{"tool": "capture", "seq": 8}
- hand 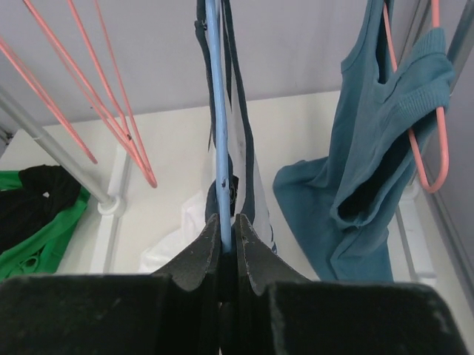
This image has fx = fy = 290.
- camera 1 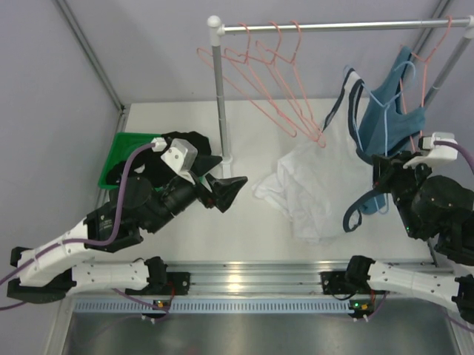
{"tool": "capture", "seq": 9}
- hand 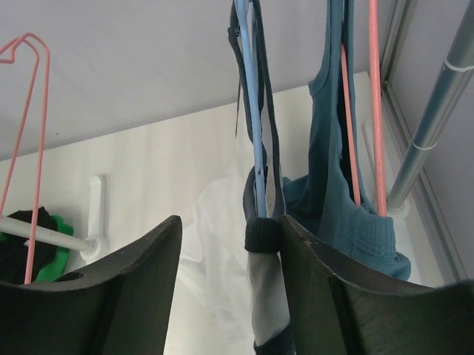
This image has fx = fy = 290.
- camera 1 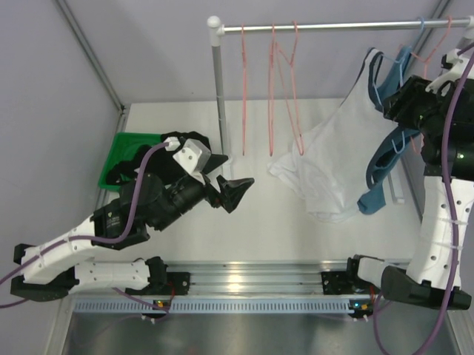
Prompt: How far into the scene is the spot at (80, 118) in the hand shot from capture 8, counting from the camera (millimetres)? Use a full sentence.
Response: Measured from the camera, the spot at (80, 118) in the hand shot from capture 8 is 887 millimetres away.

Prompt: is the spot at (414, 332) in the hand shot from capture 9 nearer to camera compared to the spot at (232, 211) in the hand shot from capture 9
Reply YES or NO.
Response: YES

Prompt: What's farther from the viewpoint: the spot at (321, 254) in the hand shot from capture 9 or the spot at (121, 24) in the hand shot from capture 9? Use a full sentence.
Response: Measured from the camera, the farther of the spot at (321, 254) in the hand shot from capture 9 and the spot at (121, 24) in the hand shot from capture 9 is the spot at (121, 24) in the hand shot from capture 9.

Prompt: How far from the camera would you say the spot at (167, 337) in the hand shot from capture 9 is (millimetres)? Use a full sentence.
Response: The camera is separated from the spot at (167, 337) in the hand shot from capture 9 by 543 millimetres.

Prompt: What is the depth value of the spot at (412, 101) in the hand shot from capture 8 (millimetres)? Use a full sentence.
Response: The spot at (412, 101) in the hand shot from capture 8 appears at a camera distance of 199 millimetres.

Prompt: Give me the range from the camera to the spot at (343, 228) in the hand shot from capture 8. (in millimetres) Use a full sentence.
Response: Along the camera's viewing axis, the spot at (343, 228) in the hand shot from capture 8 is 501 millimetres out.

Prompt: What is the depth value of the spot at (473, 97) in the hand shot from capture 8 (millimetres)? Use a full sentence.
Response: From where the picture was taken, the spot at (473, 97) in the hand shot from capture 8 is about 472 millimetres away.

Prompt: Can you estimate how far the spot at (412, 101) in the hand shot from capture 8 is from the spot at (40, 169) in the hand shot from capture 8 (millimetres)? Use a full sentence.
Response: The direct distance between the spot at (40, 169) in the hand shot from capture 8 and the spot at (412, 101) in the hand shot from capture 8 works out to 783 millimetres.

